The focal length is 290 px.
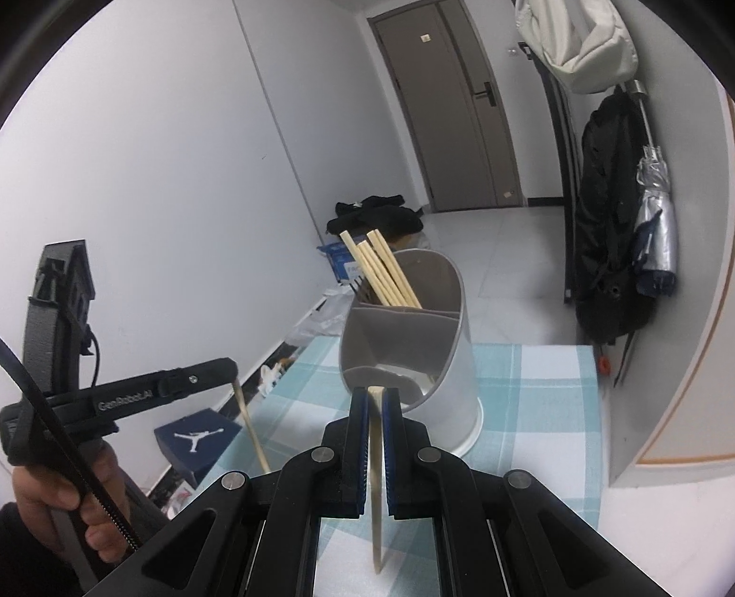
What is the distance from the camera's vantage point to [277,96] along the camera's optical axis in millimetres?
1163

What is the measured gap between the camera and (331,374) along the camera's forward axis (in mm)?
414

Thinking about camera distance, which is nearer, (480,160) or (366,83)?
(366,83)

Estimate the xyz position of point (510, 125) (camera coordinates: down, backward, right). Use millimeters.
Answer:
(-1388, -1808, 1100)

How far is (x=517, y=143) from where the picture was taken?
1.862m

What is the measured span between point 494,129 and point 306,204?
1666mm

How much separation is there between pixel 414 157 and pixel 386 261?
96.13 inches

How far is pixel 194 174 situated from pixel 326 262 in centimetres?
80.4

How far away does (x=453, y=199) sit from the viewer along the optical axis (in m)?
2.437

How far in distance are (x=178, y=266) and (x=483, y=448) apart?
1023 mm

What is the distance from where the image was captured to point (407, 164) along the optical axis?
2363 millimetres

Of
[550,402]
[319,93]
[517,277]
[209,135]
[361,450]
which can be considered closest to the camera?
[361,450]

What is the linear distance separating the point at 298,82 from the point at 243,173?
727mm

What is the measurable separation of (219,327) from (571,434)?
1091 millimetres

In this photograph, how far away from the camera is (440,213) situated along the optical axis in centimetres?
249.9

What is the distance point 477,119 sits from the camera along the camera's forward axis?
6.281 ft

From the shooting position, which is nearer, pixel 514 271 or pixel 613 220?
pixel 613 220

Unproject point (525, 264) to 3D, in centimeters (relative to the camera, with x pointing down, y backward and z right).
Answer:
(-18.6, -132.7, 80.0)

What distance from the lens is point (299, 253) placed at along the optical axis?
52.90 inches

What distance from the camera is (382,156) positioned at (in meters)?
2.003

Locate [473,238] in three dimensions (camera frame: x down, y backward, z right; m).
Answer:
(-0.394, -1.781, 0.682)

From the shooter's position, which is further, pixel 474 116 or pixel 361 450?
pixel 474 116

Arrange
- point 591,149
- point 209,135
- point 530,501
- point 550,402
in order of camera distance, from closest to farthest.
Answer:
point 530,501, point 550,402, point 591,149, point 209,135
